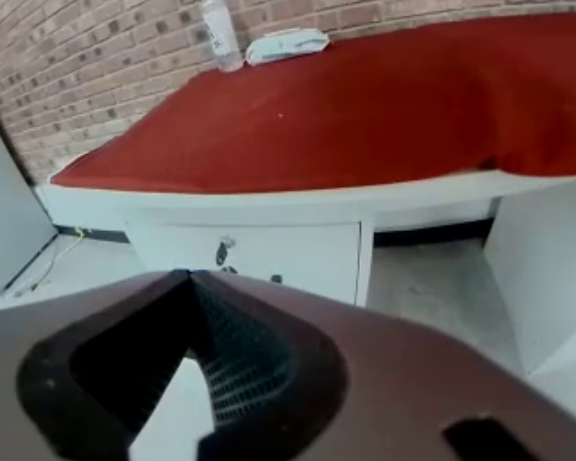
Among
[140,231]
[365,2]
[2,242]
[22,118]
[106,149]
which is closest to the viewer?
[106,149]

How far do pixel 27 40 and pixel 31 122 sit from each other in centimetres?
44.4

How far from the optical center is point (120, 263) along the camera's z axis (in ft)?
3.835

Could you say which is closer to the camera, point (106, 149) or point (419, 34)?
point (106, 149)

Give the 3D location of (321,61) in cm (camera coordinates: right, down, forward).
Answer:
(8.0, -30.3, 45.3)

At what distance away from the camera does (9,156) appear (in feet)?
3.045

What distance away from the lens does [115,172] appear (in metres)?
0.242

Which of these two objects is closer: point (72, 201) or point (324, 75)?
point (324, 75)

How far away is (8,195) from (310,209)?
5.403ft

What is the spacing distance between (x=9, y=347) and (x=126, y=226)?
349mm

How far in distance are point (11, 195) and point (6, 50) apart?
32.32 inches

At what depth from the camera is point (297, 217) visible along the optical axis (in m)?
0.298

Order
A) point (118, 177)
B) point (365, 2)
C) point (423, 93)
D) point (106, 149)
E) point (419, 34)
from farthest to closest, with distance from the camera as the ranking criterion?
point (365, 2)
point (419, 34)
point (106, 149)
point (423, 93)
point (118, 177)

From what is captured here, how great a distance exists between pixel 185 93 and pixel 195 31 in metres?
0.313

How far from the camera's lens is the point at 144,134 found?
32.4cm

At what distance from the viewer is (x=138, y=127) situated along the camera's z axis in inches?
13.90

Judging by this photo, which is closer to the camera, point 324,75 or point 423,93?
point 423,93

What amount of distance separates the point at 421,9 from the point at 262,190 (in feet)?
2.427

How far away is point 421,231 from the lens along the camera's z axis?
1.032m

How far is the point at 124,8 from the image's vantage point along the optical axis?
0.522 m

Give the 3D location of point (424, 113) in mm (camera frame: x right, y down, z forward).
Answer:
(129, -95, 233)

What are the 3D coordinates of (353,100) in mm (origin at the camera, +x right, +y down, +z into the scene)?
(78, -135, 282)

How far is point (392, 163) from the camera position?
0.629 ft
